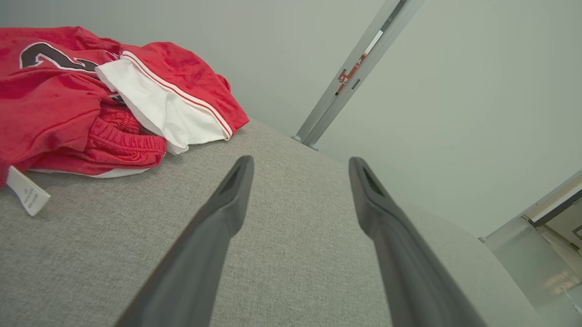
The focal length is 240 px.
Give me the depth of pixel (116, 286). Report lengths in metres.
Approximately 0.168 meters.
closest to cam between pixel (498, 78) and pixel (539, 151)?
Pixel (498, 78).
How far into the scene is pixel (49, 238), counting from the camera? Report lengths in metres.
Approximately 0.165 meters.
Not the pixel distance, the real one: how far is pixel (267, 89) from pixel (498, 78)? Report lengths in metres.
Approximately 0.696 meters.
What's the distance to pixel (228, 317) from the camera position? Report lengths in metres.
Approximately 0.191 meters.
